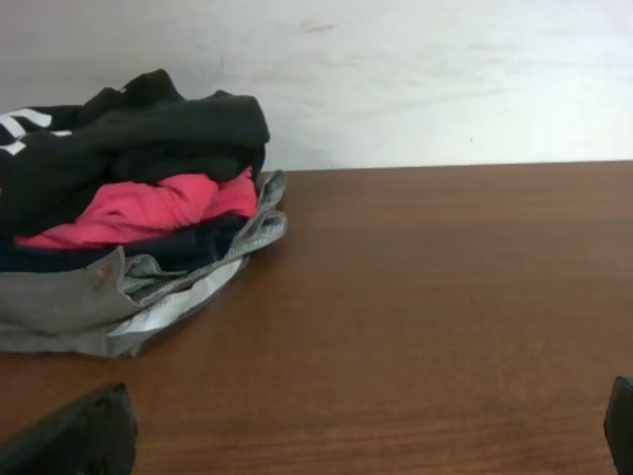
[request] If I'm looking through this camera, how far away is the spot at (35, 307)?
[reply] about 35.9 cm
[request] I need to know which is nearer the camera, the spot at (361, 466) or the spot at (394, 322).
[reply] the spot at (361, 466)
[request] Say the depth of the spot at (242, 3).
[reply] about 53.8 cm
